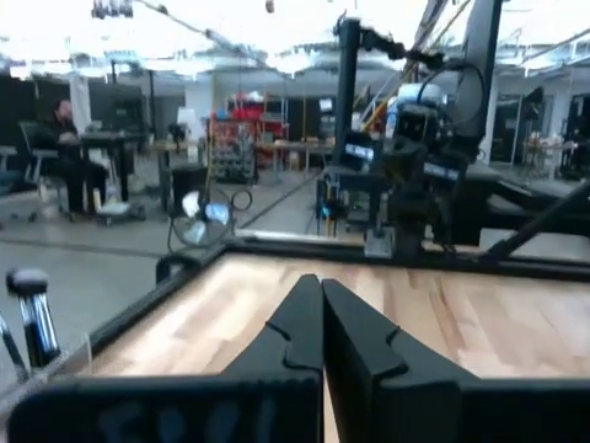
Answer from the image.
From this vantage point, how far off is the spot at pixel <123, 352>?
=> 0.365 metres
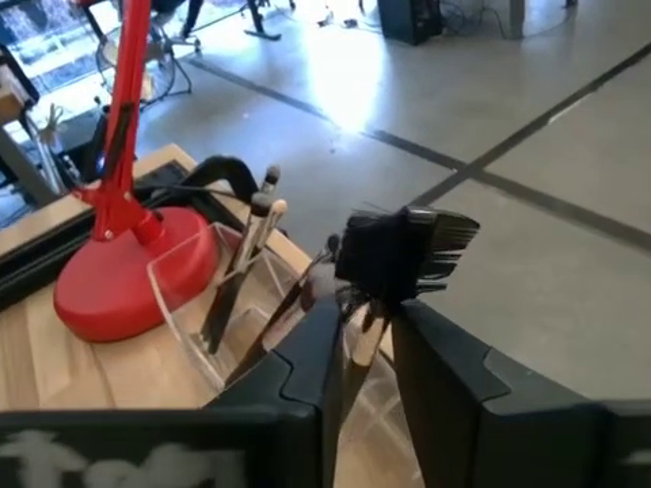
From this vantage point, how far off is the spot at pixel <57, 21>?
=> 3.206 metres
